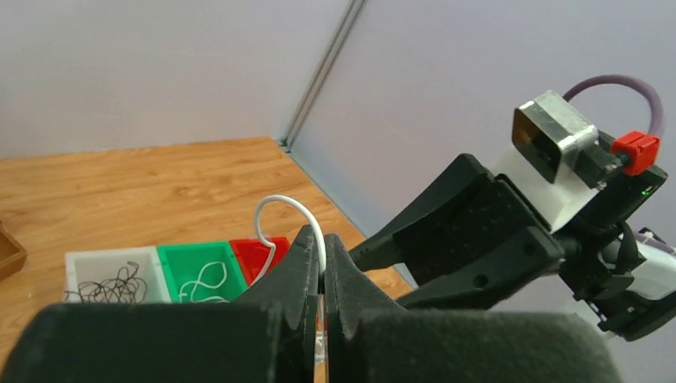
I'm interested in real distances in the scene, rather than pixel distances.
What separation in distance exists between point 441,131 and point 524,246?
2.416 ft

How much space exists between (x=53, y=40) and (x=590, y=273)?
774mm

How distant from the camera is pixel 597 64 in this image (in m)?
0.737

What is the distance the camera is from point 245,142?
1.089 m

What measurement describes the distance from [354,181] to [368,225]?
126 millimetres

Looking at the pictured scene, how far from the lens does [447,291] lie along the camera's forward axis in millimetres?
241

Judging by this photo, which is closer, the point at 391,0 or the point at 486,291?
the point at 486,291

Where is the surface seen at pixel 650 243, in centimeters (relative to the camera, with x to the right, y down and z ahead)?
(35.4, 6.0, 47.2)

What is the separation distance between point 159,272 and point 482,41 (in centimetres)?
75.6

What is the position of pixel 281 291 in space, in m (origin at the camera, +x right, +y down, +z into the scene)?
(-0.012, 0.022, 0.087)

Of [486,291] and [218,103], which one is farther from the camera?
[218,103]

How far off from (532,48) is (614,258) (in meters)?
0.587

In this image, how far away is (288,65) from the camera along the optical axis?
1.024m

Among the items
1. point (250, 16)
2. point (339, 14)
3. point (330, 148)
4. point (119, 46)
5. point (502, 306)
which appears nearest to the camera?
point (119, 46)

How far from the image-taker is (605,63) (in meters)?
0.729

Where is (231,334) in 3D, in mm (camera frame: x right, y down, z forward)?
(-9, 12, 33)

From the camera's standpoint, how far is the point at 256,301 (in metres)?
0.082

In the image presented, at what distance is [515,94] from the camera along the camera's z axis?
83.2 centimetres

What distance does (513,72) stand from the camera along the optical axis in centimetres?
82.7

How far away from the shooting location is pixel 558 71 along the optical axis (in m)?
0.776

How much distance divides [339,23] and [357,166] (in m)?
0.373

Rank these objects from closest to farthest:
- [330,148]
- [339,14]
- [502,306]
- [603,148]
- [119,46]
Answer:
[603,148], [119,46], [502,306], [339,14], [330,148]

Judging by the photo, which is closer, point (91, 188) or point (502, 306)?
point (91, 188)
